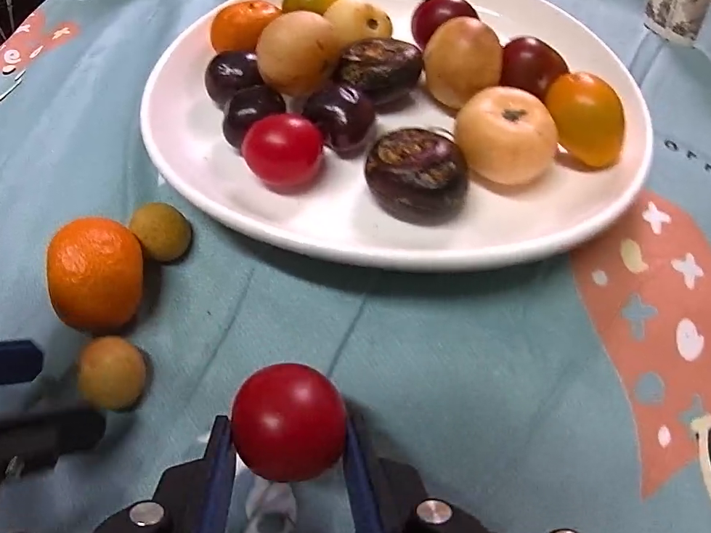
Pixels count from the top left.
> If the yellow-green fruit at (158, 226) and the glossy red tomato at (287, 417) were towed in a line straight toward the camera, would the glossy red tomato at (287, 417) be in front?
yes
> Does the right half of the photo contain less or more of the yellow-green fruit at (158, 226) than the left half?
less
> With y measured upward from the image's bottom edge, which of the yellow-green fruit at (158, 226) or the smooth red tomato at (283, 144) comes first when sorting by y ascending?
the yellow-green fruit
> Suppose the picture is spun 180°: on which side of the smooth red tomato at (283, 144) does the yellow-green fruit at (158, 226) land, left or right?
right
